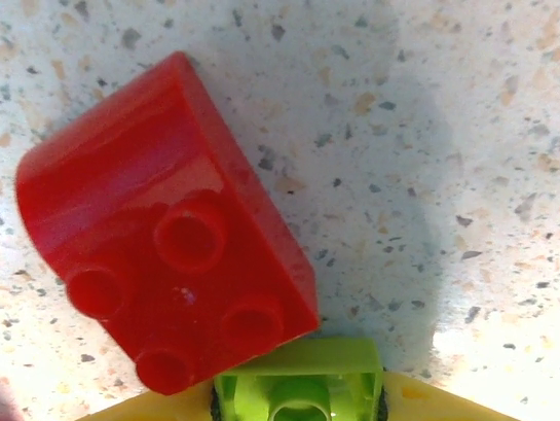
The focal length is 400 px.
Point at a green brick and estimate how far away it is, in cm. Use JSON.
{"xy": [299, 407], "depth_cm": 8.1}
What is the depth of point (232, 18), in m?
0.064
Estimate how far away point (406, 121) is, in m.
0.070
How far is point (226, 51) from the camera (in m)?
0.066
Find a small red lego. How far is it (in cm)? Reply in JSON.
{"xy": [144, 203], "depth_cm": 5.8}
